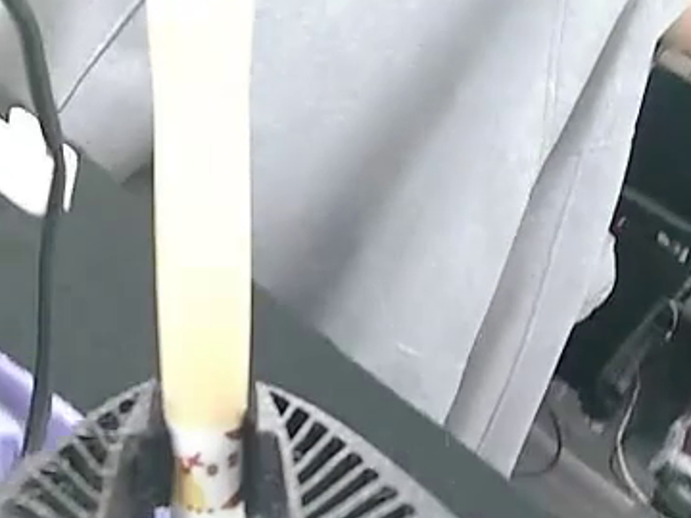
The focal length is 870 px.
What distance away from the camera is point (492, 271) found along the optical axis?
74.2 cm

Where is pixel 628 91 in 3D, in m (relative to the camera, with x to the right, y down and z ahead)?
(0.228, -0.136, 0.735)

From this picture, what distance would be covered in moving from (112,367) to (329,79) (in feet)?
1.173

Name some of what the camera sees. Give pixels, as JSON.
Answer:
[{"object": "cream pen", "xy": [202, 154]}, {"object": "black cable", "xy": [50, 131]}]

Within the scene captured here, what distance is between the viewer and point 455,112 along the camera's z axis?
2.298ft

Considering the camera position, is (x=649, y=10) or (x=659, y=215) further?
(x=659, y=215)

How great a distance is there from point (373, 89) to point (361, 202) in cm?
9.9

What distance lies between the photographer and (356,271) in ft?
2.543

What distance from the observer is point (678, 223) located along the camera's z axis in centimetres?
163.6

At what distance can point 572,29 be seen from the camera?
663mm

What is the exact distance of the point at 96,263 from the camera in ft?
1.561

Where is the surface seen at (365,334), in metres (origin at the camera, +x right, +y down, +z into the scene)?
(0.018, 0.069, 0.790)

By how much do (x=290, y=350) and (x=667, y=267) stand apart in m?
1.282

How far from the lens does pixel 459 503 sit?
0.451 metres

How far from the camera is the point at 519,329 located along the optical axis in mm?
824

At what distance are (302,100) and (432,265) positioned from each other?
17.5 centimetres

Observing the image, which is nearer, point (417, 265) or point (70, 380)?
point (70, 380)

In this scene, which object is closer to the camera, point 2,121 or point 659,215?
point 2,121
